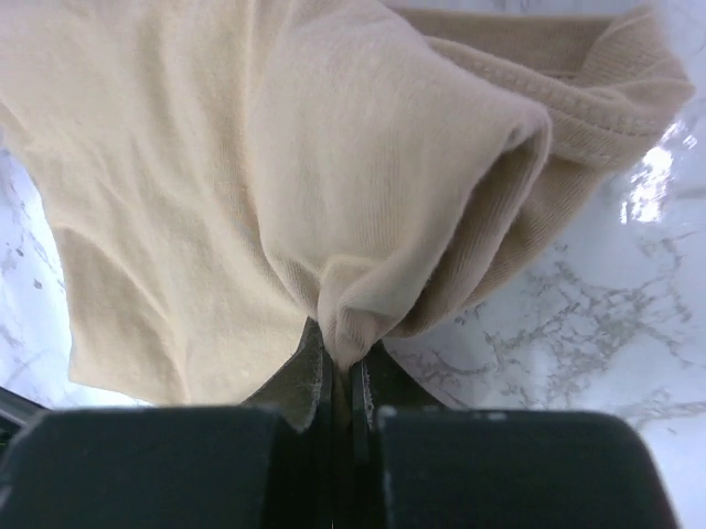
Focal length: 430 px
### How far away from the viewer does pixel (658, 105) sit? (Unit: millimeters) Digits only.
101

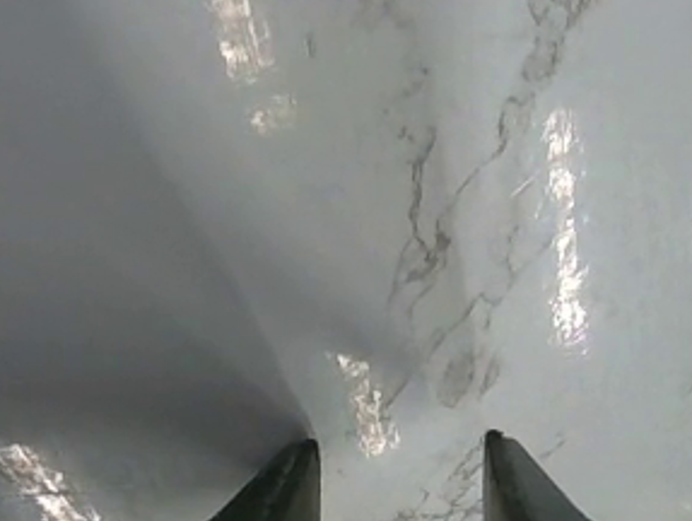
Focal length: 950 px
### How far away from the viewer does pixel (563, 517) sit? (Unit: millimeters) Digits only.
106

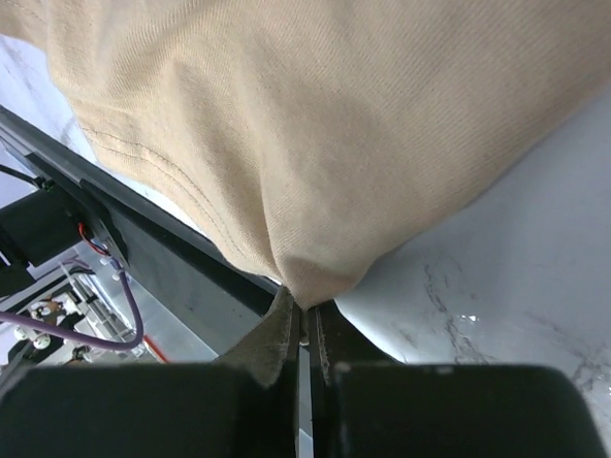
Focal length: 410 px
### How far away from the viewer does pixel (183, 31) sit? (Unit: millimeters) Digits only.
117

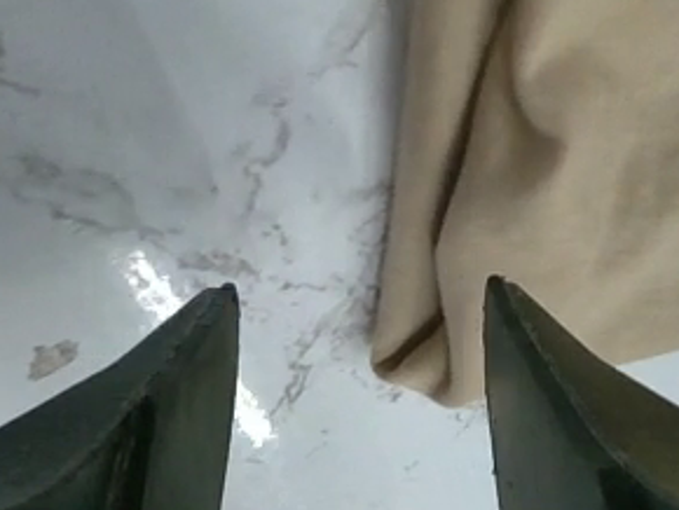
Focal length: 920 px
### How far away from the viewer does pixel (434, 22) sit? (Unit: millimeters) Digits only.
148

